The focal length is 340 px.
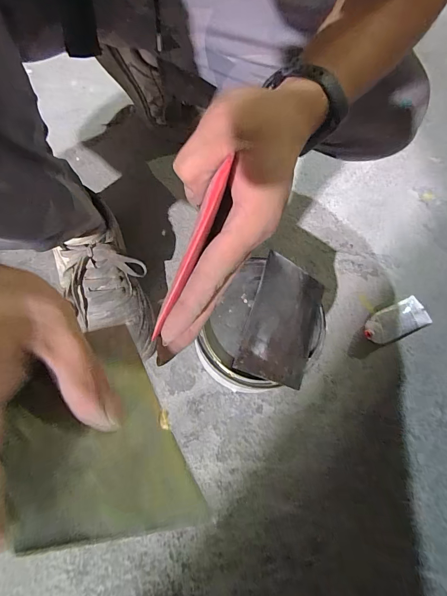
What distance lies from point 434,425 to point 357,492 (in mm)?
138

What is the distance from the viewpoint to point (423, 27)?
0.25 meters

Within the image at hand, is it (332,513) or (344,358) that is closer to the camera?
(332,513)

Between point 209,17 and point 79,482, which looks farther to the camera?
point 209,17

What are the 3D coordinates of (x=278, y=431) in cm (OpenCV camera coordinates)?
(7.2, 16.8, 45.9)

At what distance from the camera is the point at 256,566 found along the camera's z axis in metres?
0.41

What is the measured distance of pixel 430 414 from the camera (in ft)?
1.57

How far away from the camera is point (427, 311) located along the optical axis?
52.1 centimetres

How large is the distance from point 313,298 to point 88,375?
0.29 metres

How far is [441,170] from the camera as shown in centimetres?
60.1

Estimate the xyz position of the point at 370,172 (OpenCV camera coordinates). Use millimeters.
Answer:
(262, -227, 582)

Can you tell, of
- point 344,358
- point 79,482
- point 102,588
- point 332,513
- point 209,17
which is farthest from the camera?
point 344,358

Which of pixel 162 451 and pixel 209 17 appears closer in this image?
pixel 162 451

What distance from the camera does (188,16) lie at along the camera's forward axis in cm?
29.9

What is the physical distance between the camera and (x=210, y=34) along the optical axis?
1.032ft

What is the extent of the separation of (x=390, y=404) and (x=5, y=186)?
510 mm

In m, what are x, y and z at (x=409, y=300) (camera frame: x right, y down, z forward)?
(0.284, -0.001, 0.521)

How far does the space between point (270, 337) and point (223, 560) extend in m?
0.26

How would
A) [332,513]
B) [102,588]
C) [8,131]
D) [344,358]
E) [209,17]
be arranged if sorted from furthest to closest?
[344,358] → [332,513] → [102,588] → [209,17] → [8,131]

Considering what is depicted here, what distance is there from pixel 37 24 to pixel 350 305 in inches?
19.45

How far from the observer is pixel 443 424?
475 mm

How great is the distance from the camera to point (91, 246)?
0.40 m

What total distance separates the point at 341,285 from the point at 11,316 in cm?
46.9
